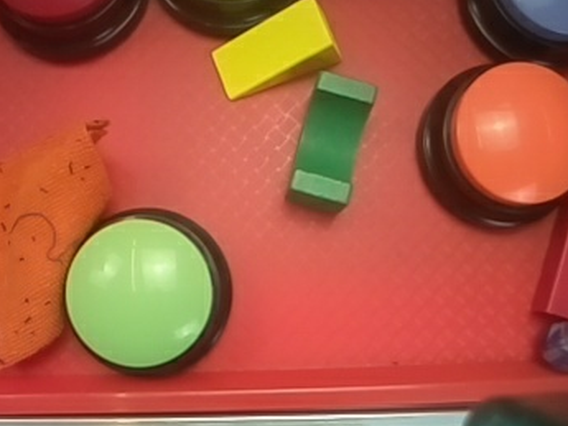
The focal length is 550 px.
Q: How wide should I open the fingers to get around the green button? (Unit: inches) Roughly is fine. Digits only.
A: 3
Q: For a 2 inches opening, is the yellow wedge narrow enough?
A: yep
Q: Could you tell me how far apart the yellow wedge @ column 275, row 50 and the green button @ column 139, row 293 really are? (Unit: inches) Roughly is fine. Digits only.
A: 6
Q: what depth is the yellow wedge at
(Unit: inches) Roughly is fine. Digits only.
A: 11
